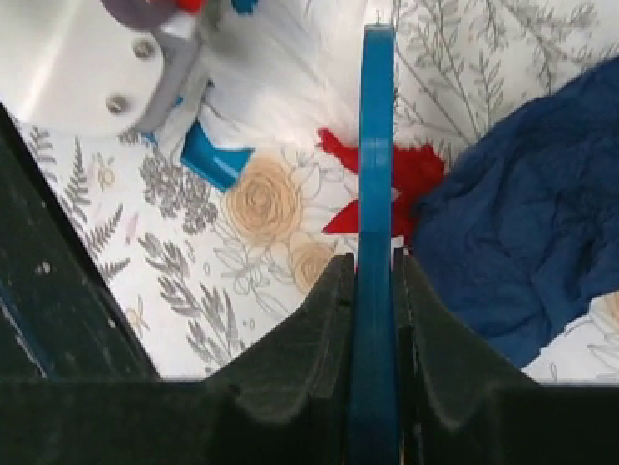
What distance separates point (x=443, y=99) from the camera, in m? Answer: 0.25 m.
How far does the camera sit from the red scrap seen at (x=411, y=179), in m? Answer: About 0.26 m from the camera.
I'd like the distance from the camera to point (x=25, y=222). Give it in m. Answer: Roughly 0.38 m.
